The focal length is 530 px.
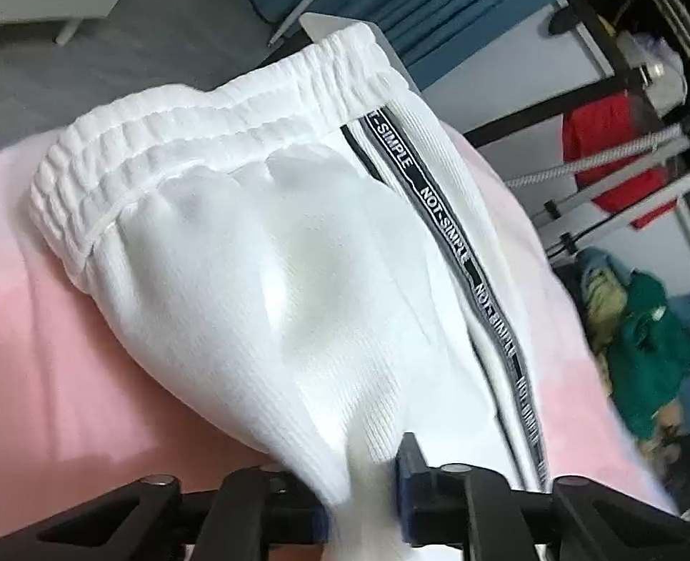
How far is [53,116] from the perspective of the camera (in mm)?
994

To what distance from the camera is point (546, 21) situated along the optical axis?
1556mm

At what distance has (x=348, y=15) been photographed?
5.611 feet

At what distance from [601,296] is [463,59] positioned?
0.888m

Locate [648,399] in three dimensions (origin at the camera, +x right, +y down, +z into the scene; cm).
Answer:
(86.2, 32.7, 132.1)

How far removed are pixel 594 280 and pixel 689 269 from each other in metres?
0.459

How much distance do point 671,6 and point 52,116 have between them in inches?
84.46

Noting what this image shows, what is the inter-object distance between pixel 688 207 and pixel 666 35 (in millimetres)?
889

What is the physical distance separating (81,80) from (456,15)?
1175mm

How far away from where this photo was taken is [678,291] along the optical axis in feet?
5.360

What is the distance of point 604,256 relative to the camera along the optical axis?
149.4cm

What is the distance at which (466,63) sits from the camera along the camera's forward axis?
1724 mm

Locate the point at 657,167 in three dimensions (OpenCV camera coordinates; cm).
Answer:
(84.1, -32.2, 125.5)

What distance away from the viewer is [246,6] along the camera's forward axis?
177.6 centimetres

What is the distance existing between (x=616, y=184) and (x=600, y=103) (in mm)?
215

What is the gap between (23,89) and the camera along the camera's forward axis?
94.9cm

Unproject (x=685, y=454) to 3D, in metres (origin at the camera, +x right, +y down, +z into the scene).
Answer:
(1.085, 0.536, 1.390)

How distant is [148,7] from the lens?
53.71 inches
